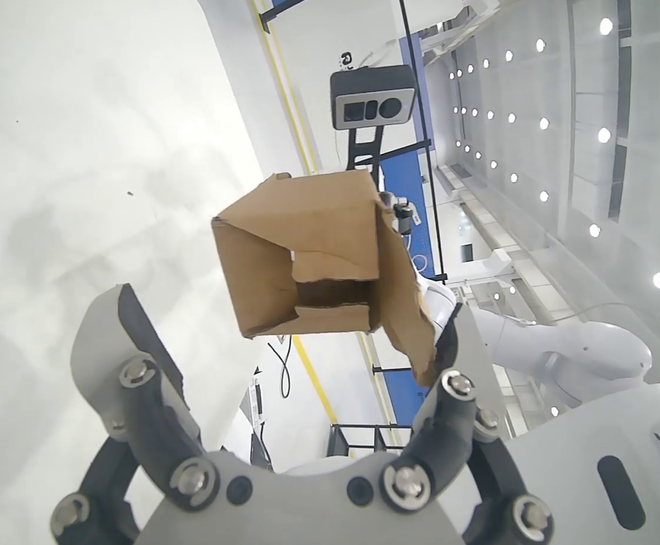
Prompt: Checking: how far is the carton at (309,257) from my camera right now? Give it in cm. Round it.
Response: 14 cm

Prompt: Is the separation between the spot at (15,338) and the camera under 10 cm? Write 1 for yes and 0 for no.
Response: 0

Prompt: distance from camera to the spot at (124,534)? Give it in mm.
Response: 52 mm

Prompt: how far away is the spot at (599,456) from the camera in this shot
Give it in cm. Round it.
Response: 28 cm

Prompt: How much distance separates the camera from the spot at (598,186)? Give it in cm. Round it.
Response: 430 cm

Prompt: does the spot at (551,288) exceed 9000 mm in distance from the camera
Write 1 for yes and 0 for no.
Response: 0

